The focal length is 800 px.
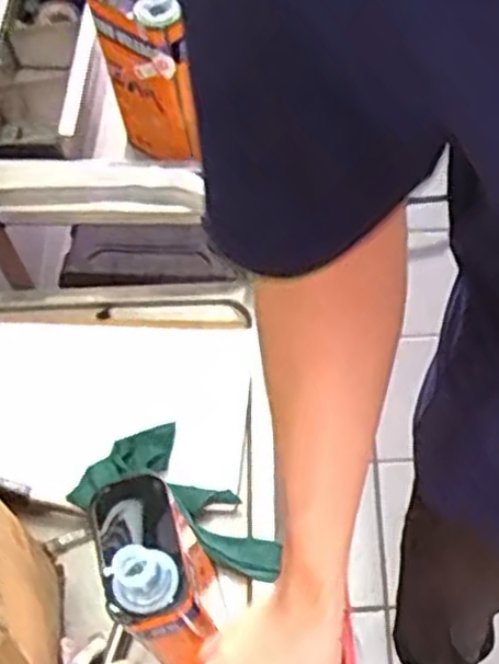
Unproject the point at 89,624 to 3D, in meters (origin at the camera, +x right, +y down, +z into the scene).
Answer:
(-0.155, 0.287, 0.784)

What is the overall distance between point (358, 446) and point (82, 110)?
2.122ft

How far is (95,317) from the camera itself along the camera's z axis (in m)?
0.957

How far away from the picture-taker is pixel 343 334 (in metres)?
0.494

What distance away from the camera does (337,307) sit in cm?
48.9

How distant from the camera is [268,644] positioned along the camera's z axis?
515 mm

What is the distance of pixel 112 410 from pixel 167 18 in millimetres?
400

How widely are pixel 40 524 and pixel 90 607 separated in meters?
0.096

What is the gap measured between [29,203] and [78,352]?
16.0 centimetres

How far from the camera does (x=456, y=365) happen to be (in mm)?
537

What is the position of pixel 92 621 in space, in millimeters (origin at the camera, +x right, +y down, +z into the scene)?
(-152, 285, 786)

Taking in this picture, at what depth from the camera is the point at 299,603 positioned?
51.7cm

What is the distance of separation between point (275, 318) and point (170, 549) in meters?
0.203

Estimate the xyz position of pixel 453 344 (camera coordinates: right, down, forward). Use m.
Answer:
(0.140, 0.009, 0.542)

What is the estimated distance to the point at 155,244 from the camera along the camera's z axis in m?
1.294

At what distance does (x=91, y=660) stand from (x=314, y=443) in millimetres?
354

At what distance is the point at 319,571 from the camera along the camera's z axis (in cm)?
51.8

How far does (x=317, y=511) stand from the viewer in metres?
0.518
